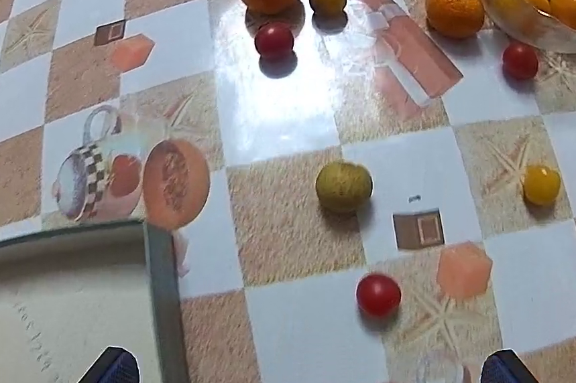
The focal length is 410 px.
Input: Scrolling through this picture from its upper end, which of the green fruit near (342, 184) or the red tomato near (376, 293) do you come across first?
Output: The green fruit
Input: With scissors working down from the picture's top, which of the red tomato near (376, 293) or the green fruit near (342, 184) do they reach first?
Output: The green fruit
